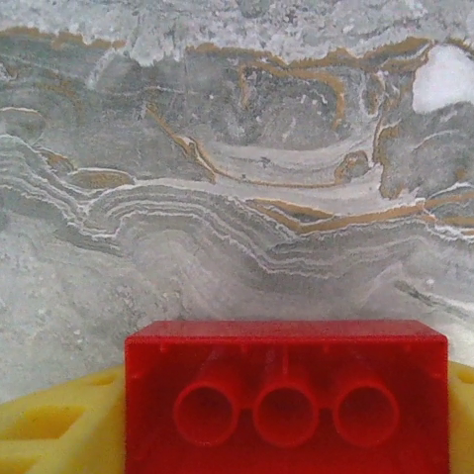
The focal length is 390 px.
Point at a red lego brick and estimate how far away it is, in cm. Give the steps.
Pixel: (237, 398)
Edge pixels: (127, 397), (447, 397)
Size in the image = 447 - 127 = 320 px
True size ≈ 6.3 cm
Distance = focal length × true size / size in the image = 390 × 6.3 / 320 = 7.7 cm
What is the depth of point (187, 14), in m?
0.102
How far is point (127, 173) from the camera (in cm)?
10.1
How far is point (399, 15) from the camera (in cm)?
10.0
